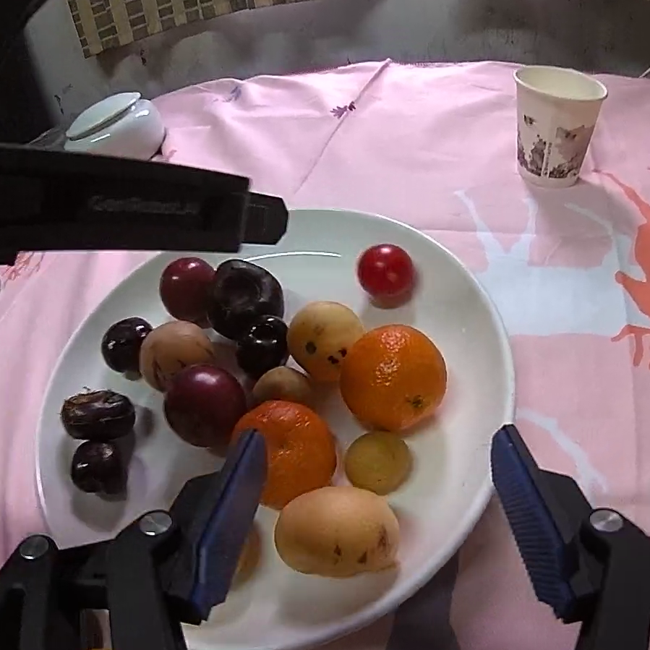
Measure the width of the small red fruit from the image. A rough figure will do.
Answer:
3 cm
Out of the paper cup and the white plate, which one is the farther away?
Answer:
the paper cup
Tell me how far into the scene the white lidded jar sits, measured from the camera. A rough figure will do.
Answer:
42 cm
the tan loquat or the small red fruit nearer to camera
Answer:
the tan loquat
